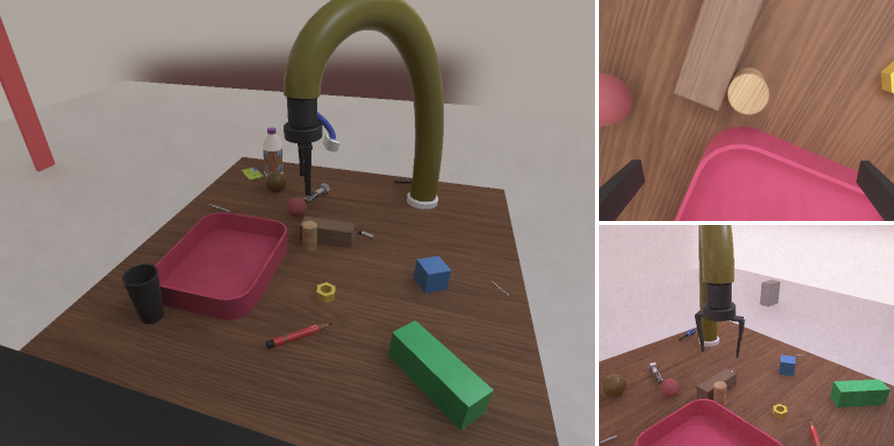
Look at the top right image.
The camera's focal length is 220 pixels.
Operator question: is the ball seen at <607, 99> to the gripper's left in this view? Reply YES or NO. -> YES
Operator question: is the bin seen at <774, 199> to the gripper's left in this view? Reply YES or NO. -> NO
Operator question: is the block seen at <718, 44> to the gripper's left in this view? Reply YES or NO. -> YES
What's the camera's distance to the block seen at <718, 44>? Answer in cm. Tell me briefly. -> The block seen at <718, 44> sits 20.1 cm from the camera.
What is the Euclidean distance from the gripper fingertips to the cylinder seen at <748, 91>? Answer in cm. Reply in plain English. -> Straight-line range from the fingertips to the cylinder seen at <748, 91>: 11.1 cm.
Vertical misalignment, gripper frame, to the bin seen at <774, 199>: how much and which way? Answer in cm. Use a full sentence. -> To bring the jaws onto the bin seen at <774, 199> vertically in the wrist view, the gripper should travel 16.5 cm down.
